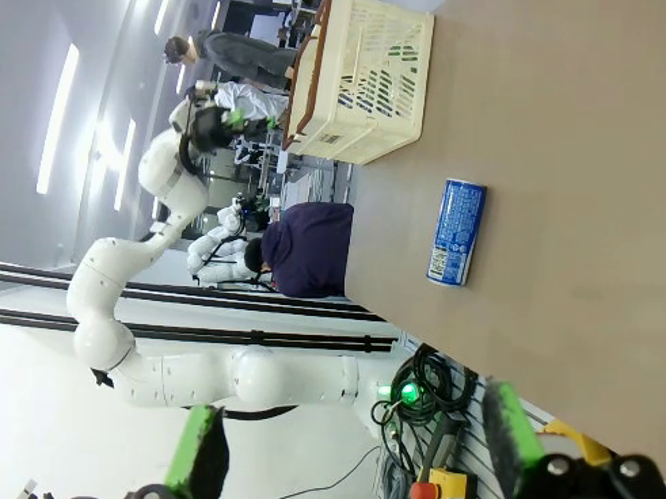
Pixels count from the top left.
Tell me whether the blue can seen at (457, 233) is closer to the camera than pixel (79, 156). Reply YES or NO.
YES

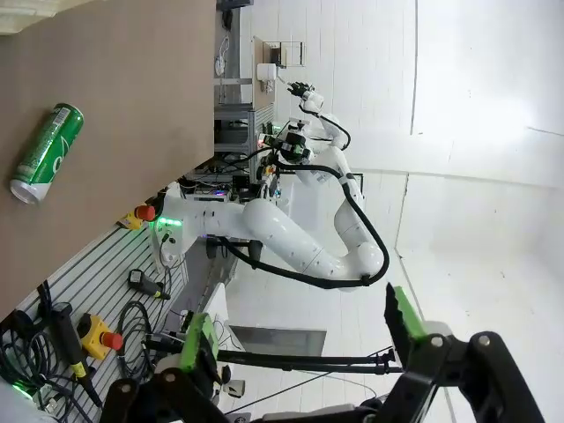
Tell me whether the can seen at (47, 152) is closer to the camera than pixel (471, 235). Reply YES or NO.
YES

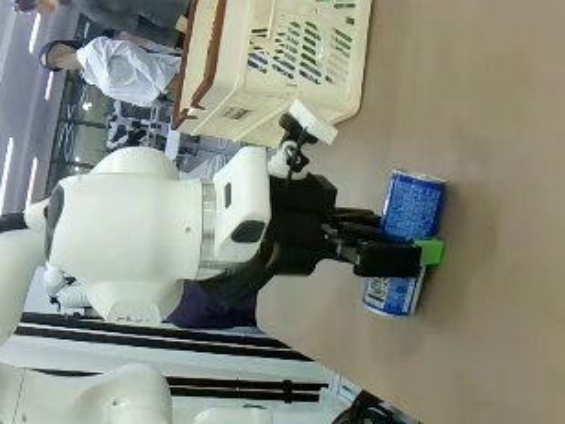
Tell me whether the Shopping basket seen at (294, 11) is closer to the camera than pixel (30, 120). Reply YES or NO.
YES

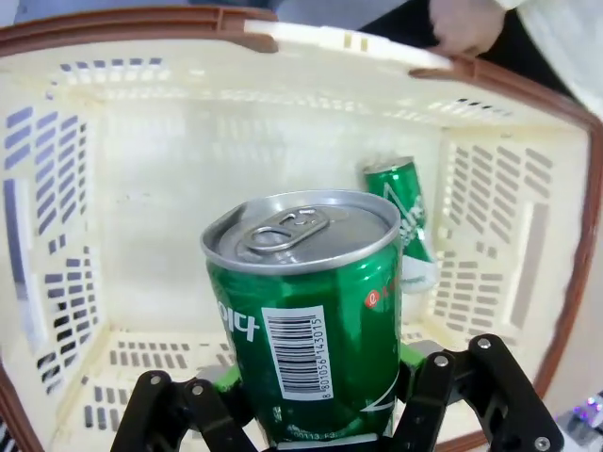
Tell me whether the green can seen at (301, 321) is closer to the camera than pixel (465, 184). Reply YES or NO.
YES

